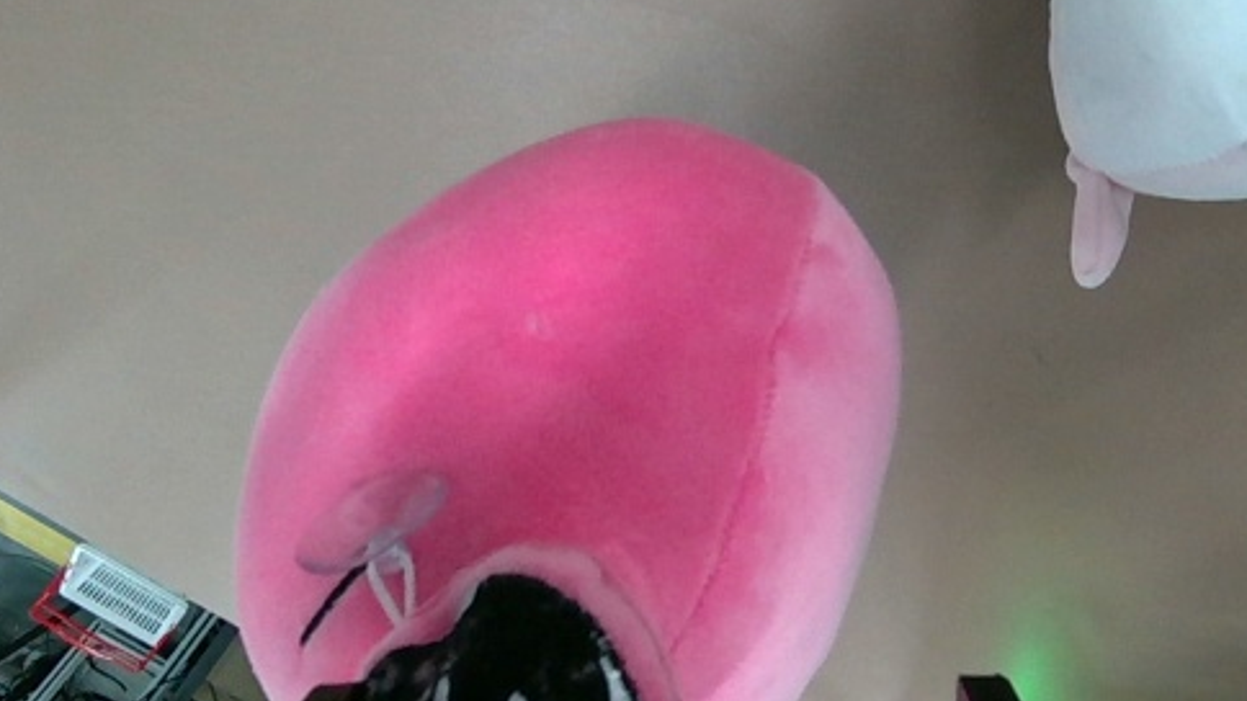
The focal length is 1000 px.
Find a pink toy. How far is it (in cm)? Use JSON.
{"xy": [573, 439], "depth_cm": 17.7}
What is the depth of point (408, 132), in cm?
56.4
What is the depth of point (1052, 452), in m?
0.582
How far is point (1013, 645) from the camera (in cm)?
72.7
